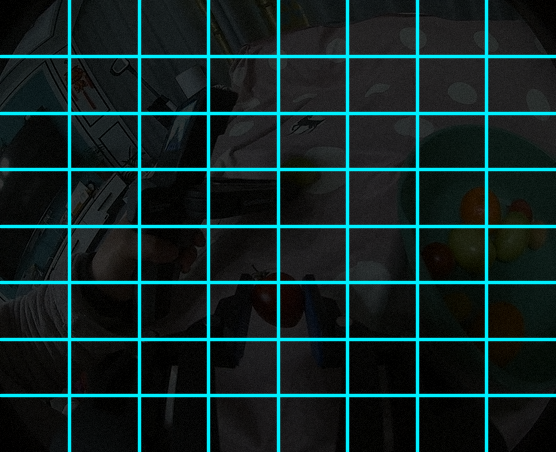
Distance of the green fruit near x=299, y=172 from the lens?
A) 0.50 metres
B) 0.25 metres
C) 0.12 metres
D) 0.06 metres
B)
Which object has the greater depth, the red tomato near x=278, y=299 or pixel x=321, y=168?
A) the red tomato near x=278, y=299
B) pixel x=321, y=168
B)
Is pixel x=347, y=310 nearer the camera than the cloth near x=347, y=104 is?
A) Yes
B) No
A)
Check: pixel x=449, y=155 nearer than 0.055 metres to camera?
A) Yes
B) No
B)
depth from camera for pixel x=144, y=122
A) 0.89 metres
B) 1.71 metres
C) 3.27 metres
B)
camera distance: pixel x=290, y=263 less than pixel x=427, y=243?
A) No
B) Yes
A)
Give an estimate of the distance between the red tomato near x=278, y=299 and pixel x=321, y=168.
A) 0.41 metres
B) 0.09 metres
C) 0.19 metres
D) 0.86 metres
C)
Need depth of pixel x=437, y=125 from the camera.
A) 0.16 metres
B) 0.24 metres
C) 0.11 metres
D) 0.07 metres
B)
